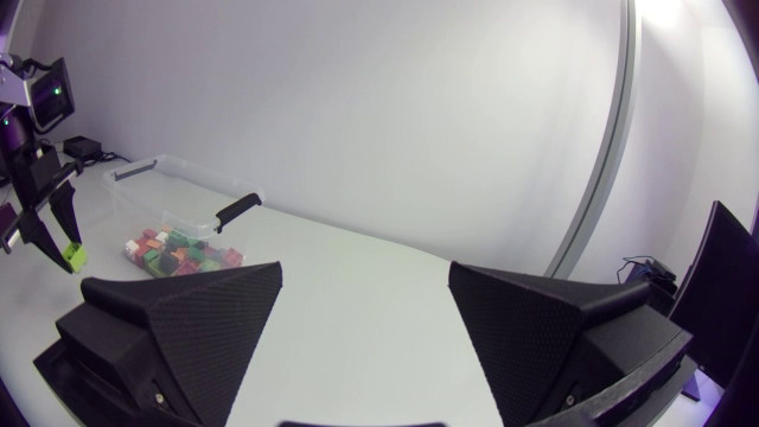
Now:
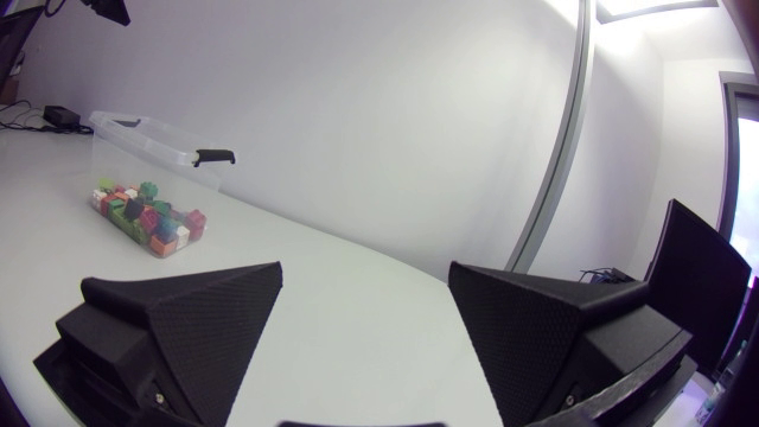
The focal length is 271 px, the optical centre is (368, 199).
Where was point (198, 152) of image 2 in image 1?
[218, 216]
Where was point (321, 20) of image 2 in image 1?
[338, 10]
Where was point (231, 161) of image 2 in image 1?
[258, 204]
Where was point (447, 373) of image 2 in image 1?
[480, 398]
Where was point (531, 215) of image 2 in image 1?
[578, 217]
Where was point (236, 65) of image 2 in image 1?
[252, 71]
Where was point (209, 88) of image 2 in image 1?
[228, 99]
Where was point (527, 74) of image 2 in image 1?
[571, 51]
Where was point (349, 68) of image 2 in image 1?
[376, 61]
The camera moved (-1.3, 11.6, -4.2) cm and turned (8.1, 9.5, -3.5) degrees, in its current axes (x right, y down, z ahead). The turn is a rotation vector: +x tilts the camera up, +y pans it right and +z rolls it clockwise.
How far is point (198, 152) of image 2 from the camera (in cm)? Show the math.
In image 1: (218, 216)
Lens distortion: too large to triangulate
Depth: about 31.6 cm
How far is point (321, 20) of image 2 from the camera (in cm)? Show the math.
In image 1: (338, 10)
Lens distortion: too large to triangulate
Depth: about 68.7 cm
